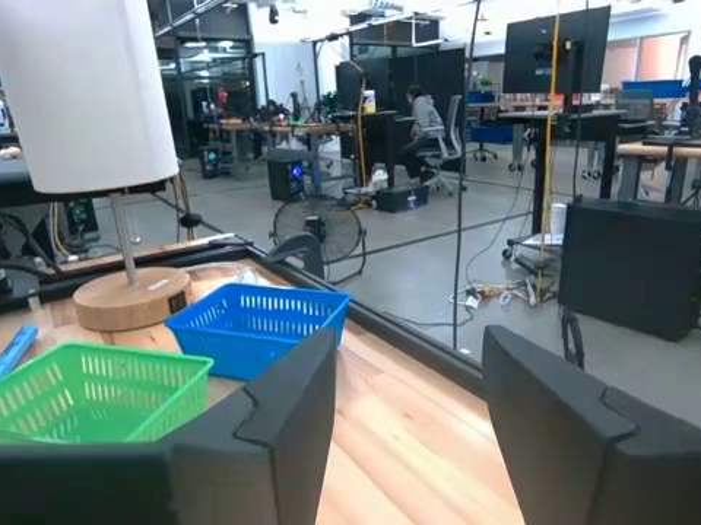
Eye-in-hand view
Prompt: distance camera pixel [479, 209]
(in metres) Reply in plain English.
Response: 4.68m or so.

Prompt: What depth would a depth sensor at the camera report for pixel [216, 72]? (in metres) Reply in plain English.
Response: Roughly 4.94m from the viewpoint.

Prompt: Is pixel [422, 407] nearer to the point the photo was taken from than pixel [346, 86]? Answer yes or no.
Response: yes

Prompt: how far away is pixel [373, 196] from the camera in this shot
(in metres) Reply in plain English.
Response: 4.98m or so.

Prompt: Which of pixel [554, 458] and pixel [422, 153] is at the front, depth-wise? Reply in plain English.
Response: Looks like pixel [554, 458].

